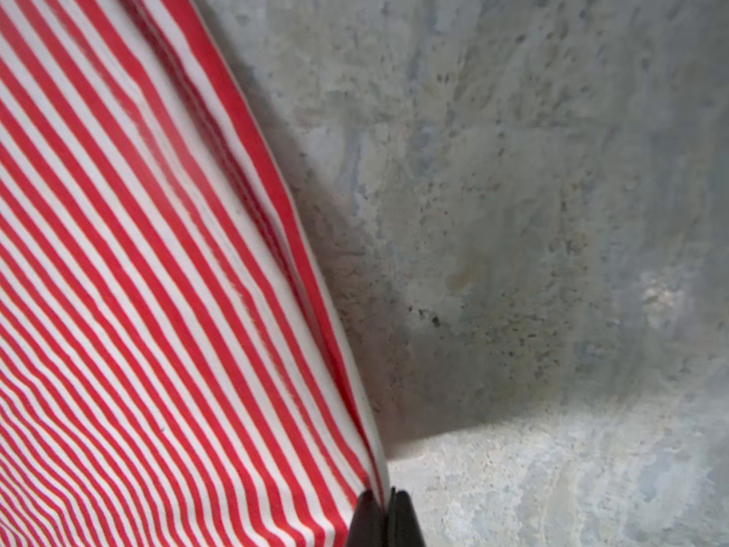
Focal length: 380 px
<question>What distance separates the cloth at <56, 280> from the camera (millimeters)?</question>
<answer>Roughly 117 millimeters</answer>
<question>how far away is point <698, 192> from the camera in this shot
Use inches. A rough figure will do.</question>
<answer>Roughly 3 inches</answer>
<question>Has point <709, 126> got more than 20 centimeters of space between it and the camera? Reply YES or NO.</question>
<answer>NO</answer>
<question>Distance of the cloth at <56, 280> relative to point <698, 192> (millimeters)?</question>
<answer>Roughly 159 millimeters</answer>
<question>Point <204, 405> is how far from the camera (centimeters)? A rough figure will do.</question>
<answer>Roughly 12 centimeters</answer>
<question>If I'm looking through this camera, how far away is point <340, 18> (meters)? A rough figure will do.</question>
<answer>Roughly 0.08 meters</answer>
